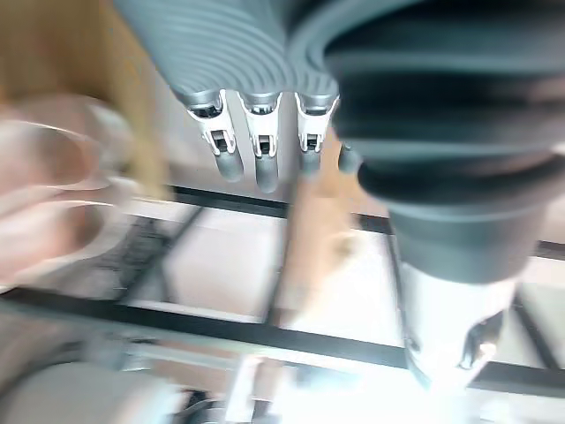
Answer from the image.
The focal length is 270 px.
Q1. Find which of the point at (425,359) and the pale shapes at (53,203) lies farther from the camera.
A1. I'd go with the pale shapes at (53,203).

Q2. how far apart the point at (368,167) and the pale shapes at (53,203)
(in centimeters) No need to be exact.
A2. My estimate is 36 cm.

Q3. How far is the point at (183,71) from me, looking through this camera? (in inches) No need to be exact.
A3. The camera is 3 in from the point at (183,71).

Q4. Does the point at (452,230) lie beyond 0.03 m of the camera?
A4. Yes.

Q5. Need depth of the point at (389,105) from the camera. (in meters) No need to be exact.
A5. About 0.05 m.

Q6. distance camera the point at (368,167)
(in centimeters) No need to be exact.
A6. 7 cm.

